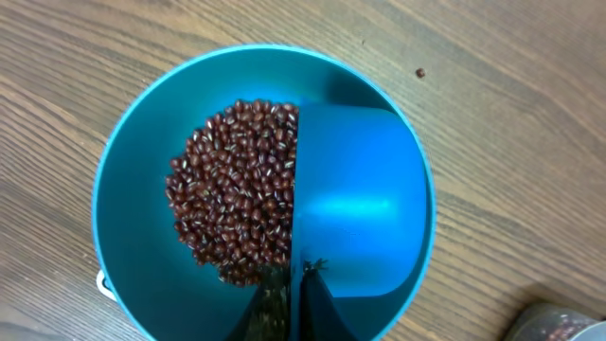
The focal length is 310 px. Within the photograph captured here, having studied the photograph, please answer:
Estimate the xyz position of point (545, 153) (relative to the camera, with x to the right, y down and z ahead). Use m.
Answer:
(0.205, -0.013, 0.254)

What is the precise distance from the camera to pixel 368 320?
160 mm

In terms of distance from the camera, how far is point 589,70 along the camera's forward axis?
25.0cm

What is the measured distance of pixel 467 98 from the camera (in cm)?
24.8

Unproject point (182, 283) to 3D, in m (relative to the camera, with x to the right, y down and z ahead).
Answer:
(-0.071, 0.069, 0.184)

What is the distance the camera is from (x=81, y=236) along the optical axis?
9.72 inches

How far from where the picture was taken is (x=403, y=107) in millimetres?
247

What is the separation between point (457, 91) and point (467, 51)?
0.033m

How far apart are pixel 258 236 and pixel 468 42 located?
0.223 m

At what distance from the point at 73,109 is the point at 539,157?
0.380 metres

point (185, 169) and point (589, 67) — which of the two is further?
point (589, 67)

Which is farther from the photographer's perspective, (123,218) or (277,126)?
(277,126)

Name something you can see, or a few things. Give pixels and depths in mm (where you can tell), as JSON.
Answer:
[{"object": "blue bowl", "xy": [128, 142], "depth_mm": 151}, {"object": "blue scoop", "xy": [360, 205]}, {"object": "red-brown beans", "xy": [237, 205], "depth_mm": 188}]

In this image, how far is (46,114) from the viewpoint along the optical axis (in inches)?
9.42

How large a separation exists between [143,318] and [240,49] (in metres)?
0.139

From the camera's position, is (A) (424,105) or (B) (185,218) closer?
(B) (185,218)

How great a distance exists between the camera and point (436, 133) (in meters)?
0.249

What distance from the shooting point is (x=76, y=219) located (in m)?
0.246
